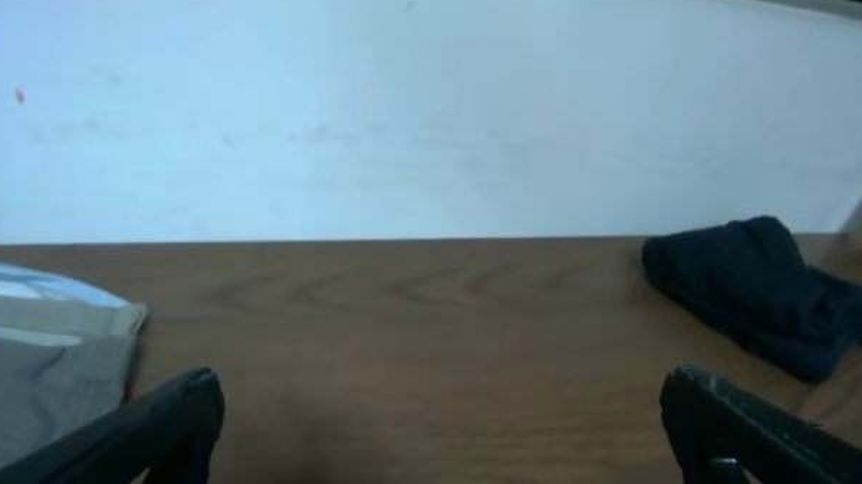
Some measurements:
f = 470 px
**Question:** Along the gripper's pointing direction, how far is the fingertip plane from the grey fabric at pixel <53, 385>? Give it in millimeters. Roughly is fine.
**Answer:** 173

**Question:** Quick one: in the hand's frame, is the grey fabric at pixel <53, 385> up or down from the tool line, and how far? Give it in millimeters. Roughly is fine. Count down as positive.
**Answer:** 174

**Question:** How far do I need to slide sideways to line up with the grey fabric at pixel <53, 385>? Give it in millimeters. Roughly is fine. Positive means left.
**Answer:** 278

